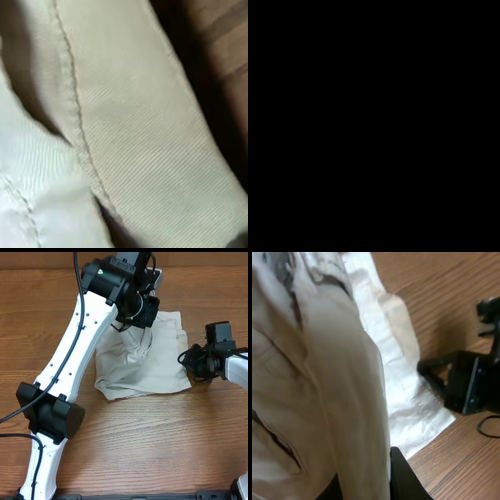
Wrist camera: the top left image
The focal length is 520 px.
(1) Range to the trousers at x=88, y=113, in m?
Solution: 0.12 m
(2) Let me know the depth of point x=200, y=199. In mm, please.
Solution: 103 mm
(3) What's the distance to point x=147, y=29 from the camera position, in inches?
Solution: 4 in
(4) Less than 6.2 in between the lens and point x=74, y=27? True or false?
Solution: true
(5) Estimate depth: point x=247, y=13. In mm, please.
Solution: 84 mm
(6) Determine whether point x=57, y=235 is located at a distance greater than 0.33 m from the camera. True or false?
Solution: false
